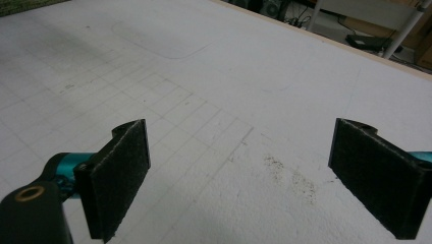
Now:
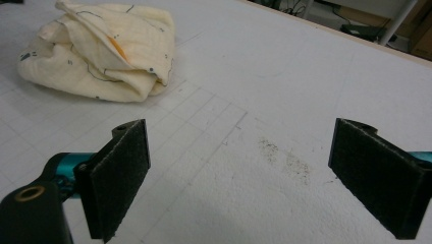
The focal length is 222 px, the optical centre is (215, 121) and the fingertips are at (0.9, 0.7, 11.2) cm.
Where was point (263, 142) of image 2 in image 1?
[269, 159]
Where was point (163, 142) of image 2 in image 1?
[169, 157]
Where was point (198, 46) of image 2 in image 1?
[205, 58]
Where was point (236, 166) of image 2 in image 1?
[242, 183]
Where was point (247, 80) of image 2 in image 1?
[253, 95]
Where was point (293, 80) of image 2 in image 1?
[300, 95]
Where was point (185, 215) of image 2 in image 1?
[190, 233]
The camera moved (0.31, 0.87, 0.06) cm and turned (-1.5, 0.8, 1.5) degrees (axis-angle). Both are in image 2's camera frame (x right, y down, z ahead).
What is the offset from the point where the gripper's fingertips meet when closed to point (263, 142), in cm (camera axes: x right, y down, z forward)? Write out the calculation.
Same point in image 1: (269, 159)
Lens distortion: small
Corrected for the turn = (269, 159) rotated by (1.5, -0.8, -1.5) degrees = (266, 152)
Shift in y = 152 − 142 = 10 px
Pixels from centre = 152 − 121 = 31 px
Depth = (focal length × move down − pixels from centre × move ahead) ÷ shift = (222 × 0.87 − 31 × 0.06) ÷ 10 = (193.14 − 1.86) ÷ 10 = 191.28 ÷ 10 = 19.1 cm
Right of the camera = (x − centre x) × depth ÷ focal length = (263 − 215) × 19.1 ÷ 222 = 4.1 cm
Down from the camera = (y − centre y) × depth ÷ focal length = (142 − 121) × 19.1 ÷ 222 = 1.8 cm
From the fingertips = (right, down, depth) − fingertips = (4.1, 1.8, 19.1) − (0.9, 0.7, 11.2) = (3.2, 1.1, 7.9) cm
Between the fingers? no
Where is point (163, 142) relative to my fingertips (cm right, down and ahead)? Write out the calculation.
Same point in image 1: (169, 157)
Lens distortion: small
Corrected for the turn = (169, 157) rotated by (1.5, -0.8, -1.5) degrees = (167, 152)
Shift in y = 152 − 142 = 10 px
Pixels from centre = 152 − 121 = 31 px
Depth = (focal length × move down − pixels from centre × move ahead) ÷ shift = (222 × 0.87 − 31 × 0.06) ÷ 10 = (193.14 − 1.86) ÷ 10 = 191.28 ÷ 10 = 19.1 cm
Right of the camera = (x − centre x) × depth ÷ focal length = (163 − 215) × 19.1 ÷ 222 = -4.5 cm
Down from the camera = (y − centre y) × depth ÷ focal length = (142 − 121) × 19.1 ÷ 222 = 1.8 cm
From the fingertips = (right, down, depth) − fingertips = (-4.5, 1.8, 19.1) − (0.9, 0.7, 11.2) = (-5.4, 1.1, 7.9) cm
Between the fingers? no
